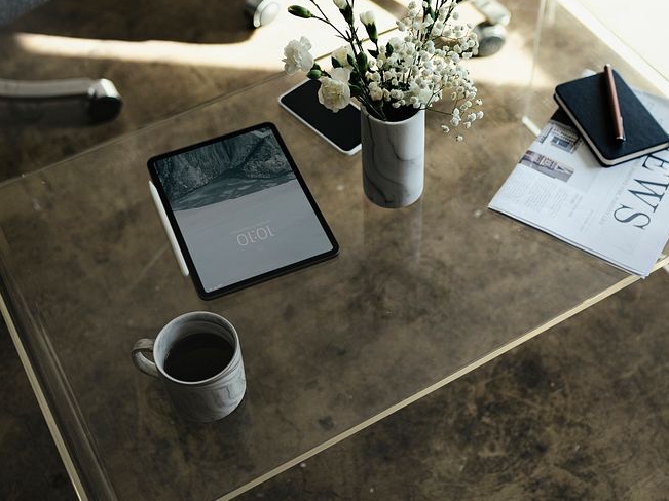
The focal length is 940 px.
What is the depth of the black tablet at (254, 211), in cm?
125.7
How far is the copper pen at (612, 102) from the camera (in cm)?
132.6
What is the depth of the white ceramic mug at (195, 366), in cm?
104.7
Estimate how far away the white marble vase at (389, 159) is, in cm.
119.2
